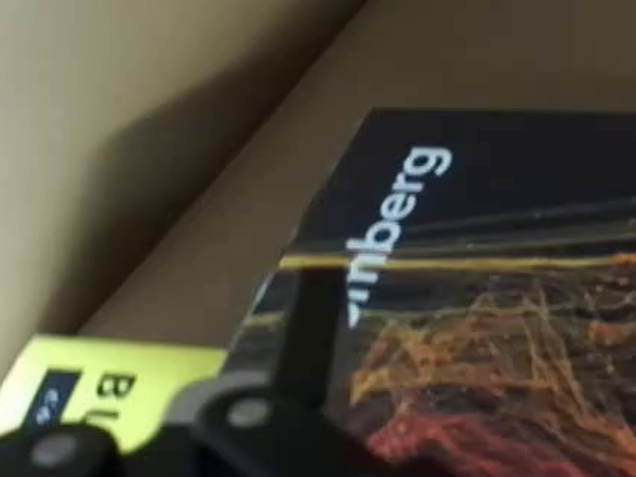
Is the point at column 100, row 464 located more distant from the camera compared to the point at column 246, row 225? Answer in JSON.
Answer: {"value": false}
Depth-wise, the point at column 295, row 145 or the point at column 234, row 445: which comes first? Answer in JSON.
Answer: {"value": "point at column 234, row 445"}
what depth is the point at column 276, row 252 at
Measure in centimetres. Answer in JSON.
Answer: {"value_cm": 32.6}
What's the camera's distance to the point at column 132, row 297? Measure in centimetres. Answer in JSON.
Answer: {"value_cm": 36.4}
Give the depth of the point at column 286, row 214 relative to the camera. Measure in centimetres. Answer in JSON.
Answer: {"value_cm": 33.2}
